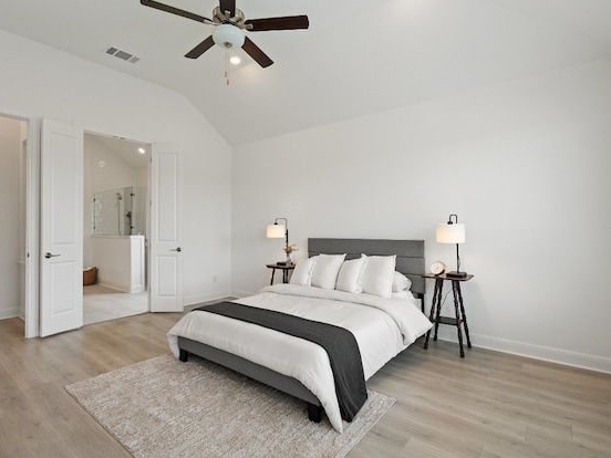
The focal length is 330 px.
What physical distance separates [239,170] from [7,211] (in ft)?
12.2

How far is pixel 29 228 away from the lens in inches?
151

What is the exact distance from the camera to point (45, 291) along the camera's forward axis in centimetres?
387

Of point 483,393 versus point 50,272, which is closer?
point 483,393

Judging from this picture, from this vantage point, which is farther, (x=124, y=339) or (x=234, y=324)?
(x=124, y=339)

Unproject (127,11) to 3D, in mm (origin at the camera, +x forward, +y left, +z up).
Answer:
(3386, 1920, 2343)

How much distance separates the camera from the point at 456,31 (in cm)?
335

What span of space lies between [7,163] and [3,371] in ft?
11.2

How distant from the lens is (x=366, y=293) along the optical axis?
3.72 metres

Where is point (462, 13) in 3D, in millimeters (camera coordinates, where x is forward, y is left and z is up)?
(3190, -1496, 2074)

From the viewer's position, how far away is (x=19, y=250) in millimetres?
4779

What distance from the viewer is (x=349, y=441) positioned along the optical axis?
2067 millimetres

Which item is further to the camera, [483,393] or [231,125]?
[231,125]

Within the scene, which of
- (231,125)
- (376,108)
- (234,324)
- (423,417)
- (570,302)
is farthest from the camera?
(231,125)

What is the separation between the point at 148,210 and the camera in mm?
5141

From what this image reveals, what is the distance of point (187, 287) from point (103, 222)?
3.85 metres

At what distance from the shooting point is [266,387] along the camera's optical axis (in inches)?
108

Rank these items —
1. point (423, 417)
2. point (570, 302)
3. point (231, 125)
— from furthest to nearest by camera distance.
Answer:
point (231, 125) → point (570, 302) → point (423, 417)

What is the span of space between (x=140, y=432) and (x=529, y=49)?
4.68 meters

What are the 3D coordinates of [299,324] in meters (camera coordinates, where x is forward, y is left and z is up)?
(2.70, 0.06, -0.79)

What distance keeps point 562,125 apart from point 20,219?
283 inches

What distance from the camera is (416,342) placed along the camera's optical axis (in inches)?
155

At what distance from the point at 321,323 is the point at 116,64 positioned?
4.62 meters
